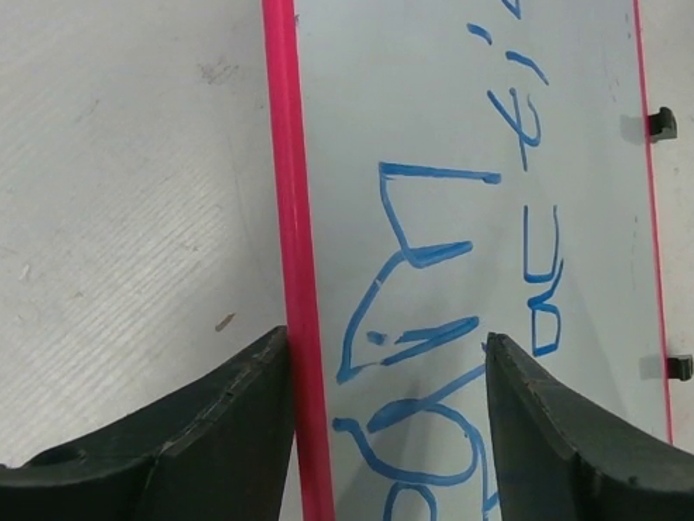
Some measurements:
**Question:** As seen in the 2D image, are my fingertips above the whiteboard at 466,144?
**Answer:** no

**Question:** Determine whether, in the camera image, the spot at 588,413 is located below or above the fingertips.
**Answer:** below

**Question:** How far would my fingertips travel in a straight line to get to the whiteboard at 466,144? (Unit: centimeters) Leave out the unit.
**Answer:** 7.8

